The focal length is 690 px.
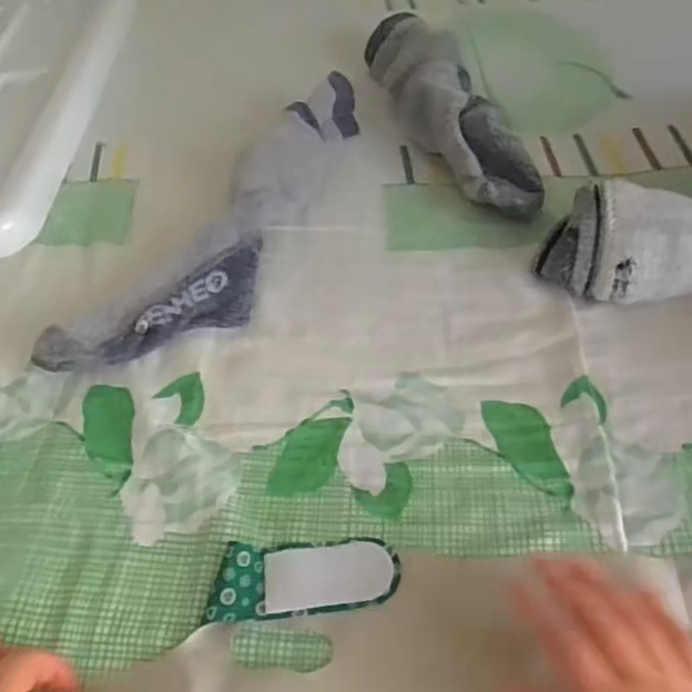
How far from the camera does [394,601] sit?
40.4 centimetres

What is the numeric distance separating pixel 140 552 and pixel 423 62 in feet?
1.718

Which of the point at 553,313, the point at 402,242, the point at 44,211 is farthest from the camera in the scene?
the point at 44,211

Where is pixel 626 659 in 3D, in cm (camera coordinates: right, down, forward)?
(13.2, 14.8, 32.0)

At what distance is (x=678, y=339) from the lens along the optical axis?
0.509 metres

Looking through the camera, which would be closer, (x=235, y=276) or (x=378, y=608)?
(x=378, y=608)

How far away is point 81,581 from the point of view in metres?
0.428

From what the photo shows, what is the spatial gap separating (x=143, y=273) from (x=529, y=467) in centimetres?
35.9

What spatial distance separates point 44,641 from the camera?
405mm

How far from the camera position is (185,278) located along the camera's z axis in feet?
1.838

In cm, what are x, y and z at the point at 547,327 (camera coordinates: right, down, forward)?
(15.7, -1.4, 53.6)

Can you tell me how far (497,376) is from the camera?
51.8 centimetres

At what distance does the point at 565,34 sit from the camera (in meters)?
0.807

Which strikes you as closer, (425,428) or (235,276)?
(425,428)

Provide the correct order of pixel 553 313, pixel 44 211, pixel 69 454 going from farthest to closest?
pixel 44 211, pixel 553 313, pixel 69 454

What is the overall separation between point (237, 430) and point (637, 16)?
633mm

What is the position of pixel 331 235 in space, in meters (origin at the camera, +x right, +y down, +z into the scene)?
(-0.014, -0.100, 0.626)

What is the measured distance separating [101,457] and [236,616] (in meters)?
0.161

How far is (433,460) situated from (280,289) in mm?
206

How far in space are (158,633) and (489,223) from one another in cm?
42.8

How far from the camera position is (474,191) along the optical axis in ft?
1.959

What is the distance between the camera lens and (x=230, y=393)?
52.3cm

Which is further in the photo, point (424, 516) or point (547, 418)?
point (547, 418)
